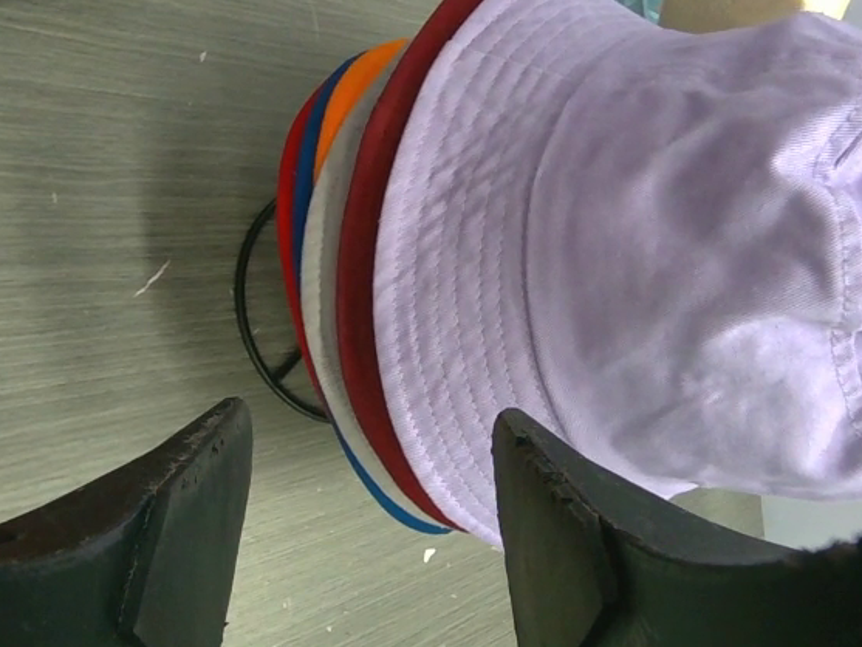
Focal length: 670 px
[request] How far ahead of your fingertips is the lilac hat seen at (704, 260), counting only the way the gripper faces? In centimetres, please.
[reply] 3.9
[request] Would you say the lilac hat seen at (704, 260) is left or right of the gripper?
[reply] right
